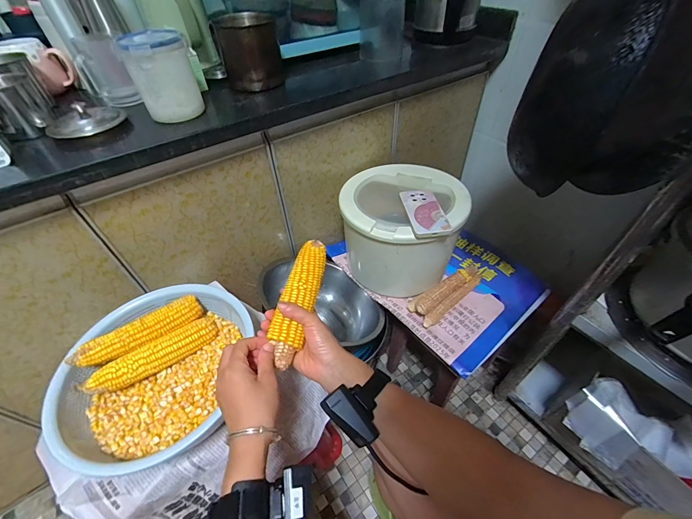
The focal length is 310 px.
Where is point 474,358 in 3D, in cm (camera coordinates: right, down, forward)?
(27.5, 21.2, 66.0)

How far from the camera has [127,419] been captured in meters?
0.47

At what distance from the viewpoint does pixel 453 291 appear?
2.392ft

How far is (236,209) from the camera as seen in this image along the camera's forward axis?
669mm

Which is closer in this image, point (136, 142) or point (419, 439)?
point (419, 439)

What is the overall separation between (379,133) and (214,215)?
0.45 m

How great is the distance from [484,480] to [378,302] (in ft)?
1.52

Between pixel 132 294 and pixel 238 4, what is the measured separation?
65.5 centimetres

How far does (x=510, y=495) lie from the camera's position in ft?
1.02

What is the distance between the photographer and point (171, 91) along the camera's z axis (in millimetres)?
511

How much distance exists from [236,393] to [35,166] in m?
0.55

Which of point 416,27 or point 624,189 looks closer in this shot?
point 624,189

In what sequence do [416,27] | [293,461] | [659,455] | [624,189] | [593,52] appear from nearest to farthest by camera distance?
[593,52] → [624,189] → [293,461] → [659,455] → [416,27]

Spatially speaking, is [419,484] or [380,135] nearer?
[419,484]

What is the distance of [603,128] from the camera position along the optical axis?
0.37m

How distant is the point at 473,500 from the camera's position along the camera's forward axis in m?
0.33

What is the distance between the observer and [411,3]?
2.571ft

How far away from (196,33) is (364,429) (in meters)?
0.79

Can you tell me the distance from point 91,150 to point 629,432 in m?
1.12

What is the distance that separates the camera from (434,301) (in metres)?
0.70

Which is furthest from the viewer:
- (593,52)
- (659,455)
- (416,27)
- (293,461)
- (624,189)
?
(416,27)

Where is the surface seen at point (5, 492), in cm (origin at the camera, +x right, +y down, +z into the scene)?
(-86.2, 59.0, 78.4)

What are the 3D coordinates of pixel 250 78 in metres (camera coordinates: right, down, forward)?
(-0.189, -0.357, 0.611)
